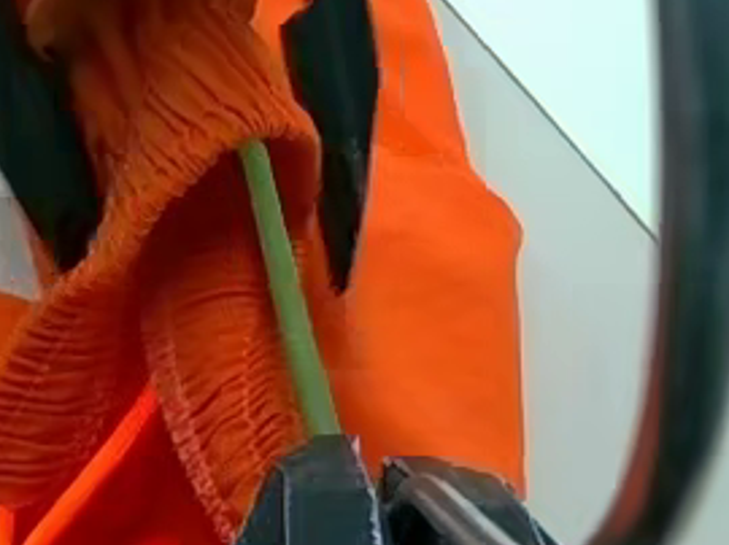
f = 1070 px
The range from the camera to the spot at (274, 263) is 14.3 centimeters.
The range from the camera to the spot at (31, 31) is 20.1 centimeters.
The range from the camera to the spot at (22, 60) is 19.4 centimeters.
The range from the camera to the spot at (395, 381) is 26.6 centimeters.
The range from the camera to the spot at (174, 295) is 15.0 centimeters.
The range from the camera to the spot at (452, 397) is 27.2 centimeters.
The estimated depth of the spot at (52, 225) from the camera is 19.6 centimeters.
